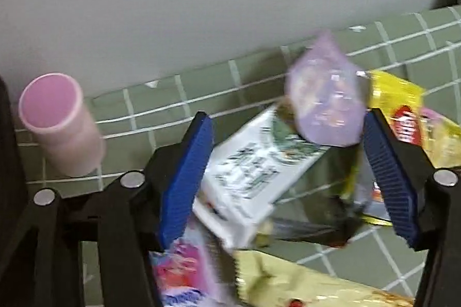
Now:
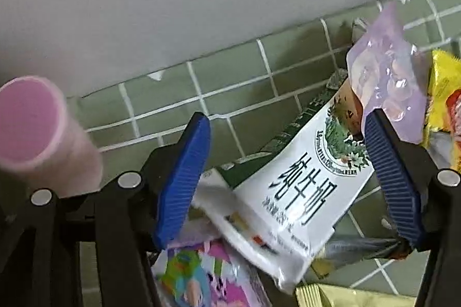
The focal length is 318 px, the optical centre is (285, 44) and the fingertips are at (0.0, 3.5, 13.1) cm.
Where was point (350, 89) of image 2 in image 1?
[291, 97]
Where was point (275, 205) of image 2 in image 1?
[225, 180]
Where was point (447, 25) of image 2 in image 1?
[399, 51]
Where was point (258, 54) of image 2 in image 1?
[230, 71]
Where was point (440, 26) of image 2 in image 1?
[391, 51]
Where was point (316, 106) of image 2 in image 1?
[265, 108]
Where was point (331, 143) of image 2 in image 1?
[276, 139]
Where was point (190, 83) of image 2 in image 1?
[177, 91]
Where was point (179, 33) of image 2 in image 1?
[168, 52]
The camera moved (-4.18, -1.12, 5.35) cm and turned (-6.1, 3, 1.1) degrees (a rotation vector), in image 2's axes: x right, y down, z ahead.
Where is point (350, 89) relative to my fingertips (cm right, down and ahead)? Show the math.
Same point in image 1: (291, 97)
Lens distortion: small
Without the rotation = (291, 97) rotated by (6.1, -3, -1.1) degrees = (275, 63)
Shift in x = 275 − 350 = -75 px
Pixels from centre = 275 − 285 = -10 px
Depth = (focal length × move right − pixels from centre × move ahead) ÷ shift = (318 × (-4.18) − (-10) × 5.35) ÷ (-75) = (-1329.24 − (-53.5)) ÷ (-75) = -1275.74 ÷ (-75) = 17.0 cm
Right of the camera = (x − centre x) × depth ÷ focal length = (350 − 285) × 17.0 ÷ 318 = 3.5 cm
Down from the camera = (y − centre y) × depth ÷ focal length = (89 − 44) × 17.0 ÷ 318 = 2.4 cm
From the fingertips = (right, down, depth) − fingertips = (3.5, 2.4, 17.0) − (0.0, 3.5, 13.1) = (3.5, -1.1, 3.9) cm
Between the fingers? no
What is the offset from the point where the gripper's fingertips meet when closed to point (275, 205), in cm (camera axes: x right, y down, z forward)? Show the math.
Same point in image 1: (225, 180)
Lens distortion: significant, but it mostly cancels in the depth
Without the rotation = (225, 180) rotated by (6.1, -3, -1.1) degrees = (212, 144)
Shift in x = 212 − 275 = -63 px
Pixels from centre = 212 − 285 = -73 px
Depth = (focal length × move right − pixels from centre × move ahead) ÷ shift = (318 × (-4.18) − (-73) × 5.35) ÷ (-63) = (-1329.24 − (-390.55)) ÷ (-63) = -938.69 ÷ (-63) = 14.9 cm
Right of the camera ≈ -0.5 cm
Down from the camera ≈ 8.3 cm
From the fingertips = (right, down, depth) − fingertips = (-0.5, 8.3, 14.9) − (0.0, 3.5, 13.1) = (-0.5, 4.8, 1.8) cm
Between the fingers? no
